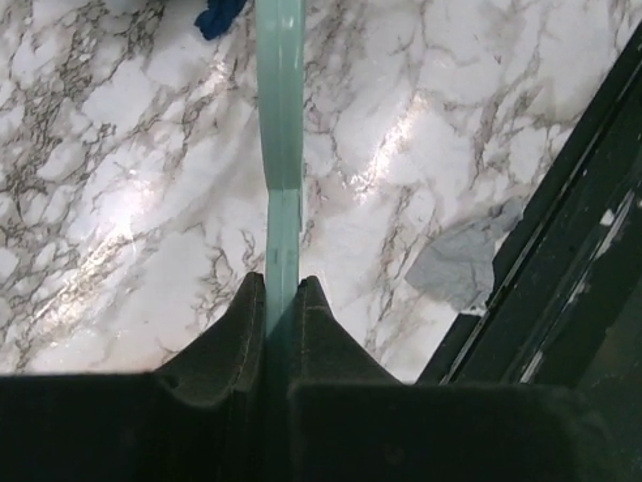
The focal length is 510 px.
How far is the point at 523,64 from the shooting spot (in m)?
0.49

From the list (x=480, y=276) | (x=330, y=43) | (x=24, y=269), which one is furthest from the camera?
(x=480, y=276)

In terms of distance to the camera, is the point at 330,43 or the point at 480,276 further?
the point at 480,276

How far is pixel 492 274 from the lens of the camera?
484mm

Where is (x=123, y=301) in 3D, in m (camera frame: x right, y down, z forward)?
(-0.161, 0.049, 0.414)

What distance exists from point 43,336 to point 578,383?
51.0 centimetres

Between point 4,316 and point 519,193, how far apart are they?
0.47m

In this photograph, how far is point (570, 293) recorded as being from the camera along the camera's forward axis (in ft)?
1.73

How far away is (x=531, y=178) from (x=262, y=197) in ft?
0.88

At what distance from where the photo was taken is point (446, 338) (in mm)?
500

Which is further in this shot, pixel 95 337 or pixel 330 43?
pixel 330 43

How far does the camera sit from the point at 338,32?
0.44 meters

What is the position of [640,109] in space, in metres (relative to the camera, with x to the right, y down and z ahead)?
(0.333, -0.138, 0.533)

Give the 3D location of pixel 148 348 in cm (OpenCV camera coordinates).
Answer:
(-14.3, 8.8, 42.2)

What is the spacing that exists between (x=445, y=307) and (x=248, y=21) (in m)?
0.31

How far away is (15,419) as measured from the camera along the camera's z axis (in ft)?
0.12

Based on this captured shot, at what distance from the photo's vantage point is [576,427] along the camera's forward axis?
0.120 ft

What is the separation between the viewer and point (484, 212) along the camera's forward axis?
0.49 m

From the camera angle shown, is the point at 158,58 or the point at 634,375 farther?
the point at 634,375

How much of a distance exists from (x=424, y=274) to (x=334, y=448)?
17.82 inches

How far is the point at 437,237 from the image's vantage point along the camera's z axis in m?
0.48

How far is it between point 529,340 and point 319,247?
23.9 cm

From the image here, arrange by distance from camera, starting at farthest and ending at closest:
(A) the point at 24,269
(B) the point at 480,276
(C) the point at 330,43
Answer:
(B) the point at 480,276, (C) the point at 330,43, (A) the point at 24,269
